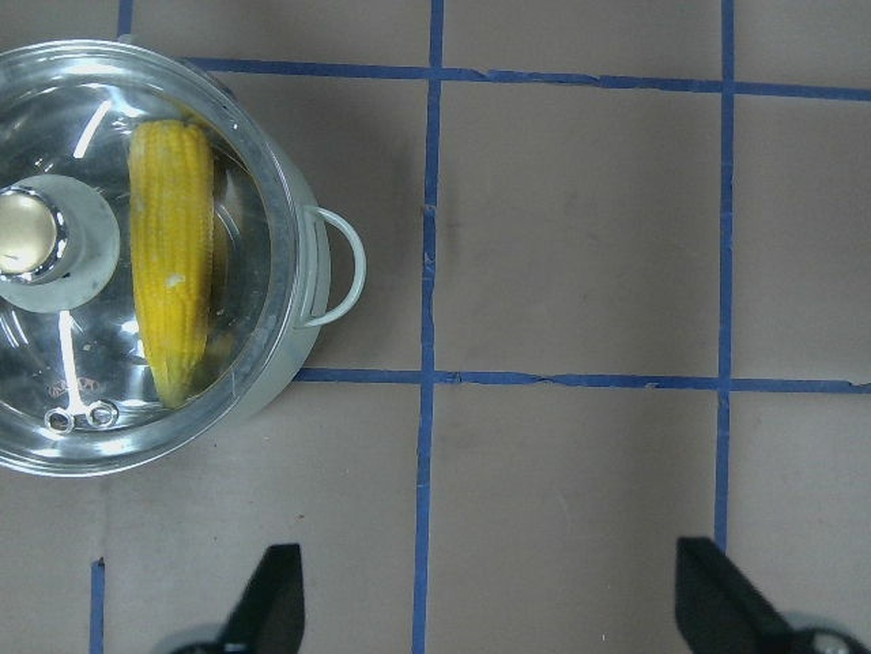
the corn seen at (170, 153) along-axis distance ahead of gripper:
24.7 cm.
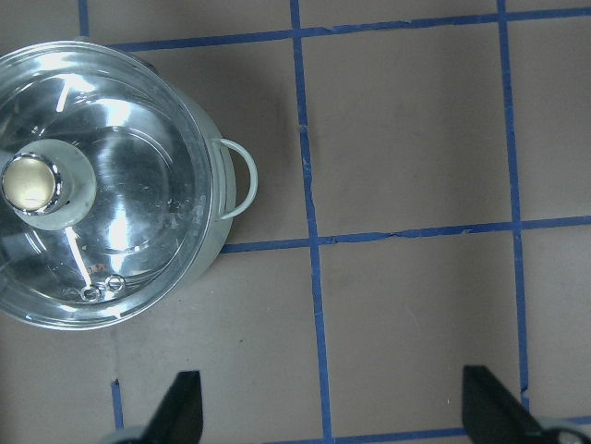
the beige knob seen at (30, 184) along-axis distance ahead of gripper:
14.8 cm.
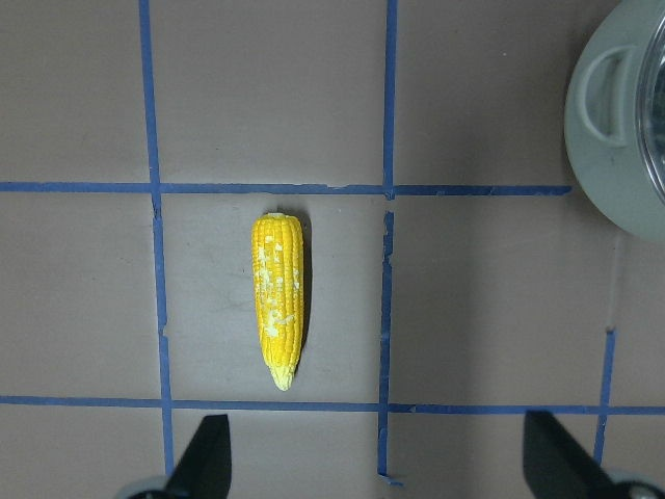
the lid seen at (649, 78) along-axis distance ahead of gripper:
21.3 cm.
